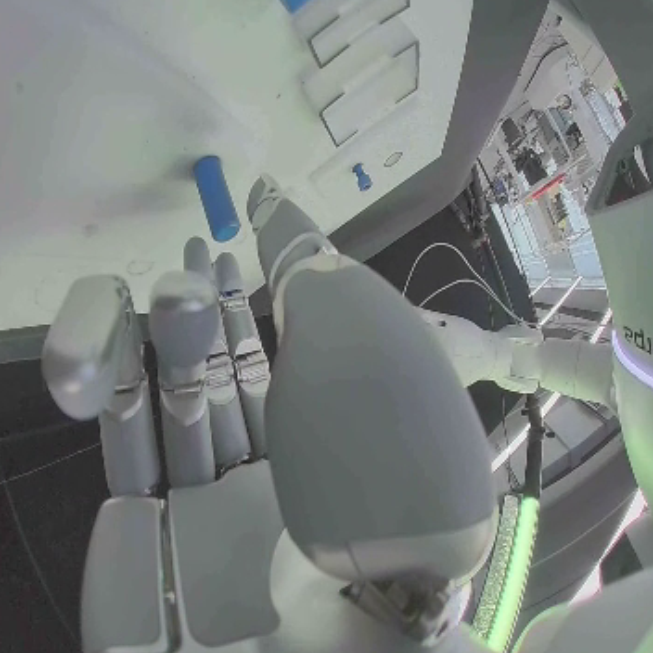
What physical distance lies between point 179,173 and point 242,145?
4.1 cm

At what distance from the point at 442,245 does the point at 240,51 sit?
0.768 m

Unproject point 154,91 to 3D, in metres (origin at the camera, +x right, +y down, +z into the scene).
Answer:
(-0.072, -0.081, 0.072)

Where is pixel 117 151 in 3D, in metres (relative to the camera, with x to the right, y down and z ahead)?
(-0.099, -0.067, 0.080)

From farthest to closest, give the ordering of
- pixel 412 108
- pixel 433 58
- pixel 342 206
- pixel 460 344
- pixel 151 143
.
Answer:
1. pixel 460 344
2. pixel 342 206
3. pixel 412 108
4. pixel 433 58
5. pixel 151 143

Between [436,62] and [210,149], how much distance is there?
17.2 centimetres

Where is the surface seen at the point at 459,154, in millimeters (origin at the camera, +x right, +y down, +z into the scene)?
(225, -221, 345)

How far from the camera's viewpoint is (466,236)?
0.711m

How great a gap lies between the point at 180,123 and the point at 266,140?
58 millimetres

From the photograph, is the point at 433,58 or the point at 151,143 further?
the point at 433,58

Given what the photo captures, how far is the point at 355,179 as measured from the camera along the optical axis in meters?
0.243

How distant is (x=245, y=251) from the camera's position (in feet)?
0.850

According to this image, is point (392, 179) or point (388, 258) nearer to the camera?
point (392, 179)

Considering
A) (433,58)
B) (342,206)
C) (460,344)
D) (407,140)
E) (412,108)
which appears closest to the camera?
(433,58)

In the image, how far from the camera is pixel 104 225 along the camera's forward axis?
0.108m

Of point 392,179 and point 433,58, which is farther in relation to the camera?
point 392,179

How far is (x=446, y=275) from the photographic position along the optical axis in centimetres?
72.7

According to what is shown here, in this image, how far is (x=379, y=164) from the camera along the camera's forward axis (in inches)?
9.31

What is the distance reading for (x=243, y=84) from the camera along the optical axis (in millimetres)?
97

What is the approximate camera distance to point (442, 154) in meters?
0.310

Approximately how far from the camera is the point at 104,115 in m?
0.063

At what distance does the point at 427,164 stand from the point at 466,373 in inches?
11.57

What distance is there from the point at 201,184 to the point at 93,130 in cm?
6.1
